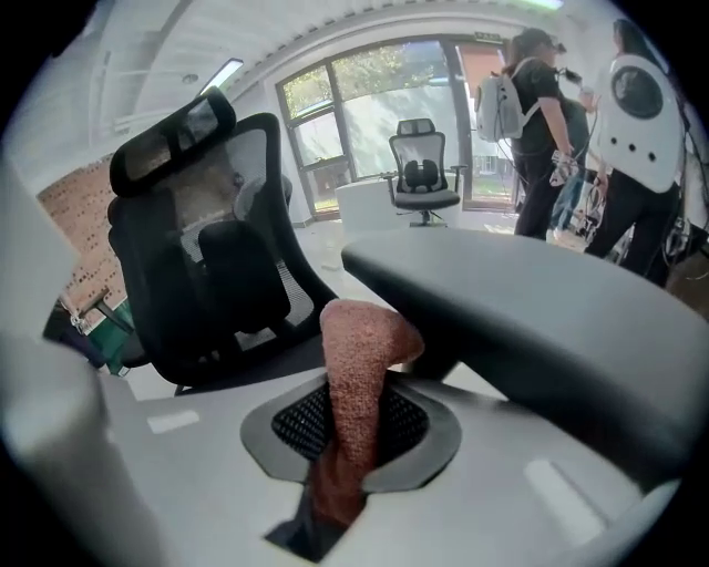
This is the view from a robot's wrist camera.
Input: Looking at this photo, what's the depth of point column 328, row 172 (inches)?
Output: 101
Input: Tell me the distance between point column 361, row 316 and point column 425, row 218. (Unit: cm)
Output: 158
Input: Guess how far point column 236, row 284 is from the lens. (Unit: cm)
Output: 28
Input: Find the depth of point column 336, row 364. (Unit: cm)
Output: 8
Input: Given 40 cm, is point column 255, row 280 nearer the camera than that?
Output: yes
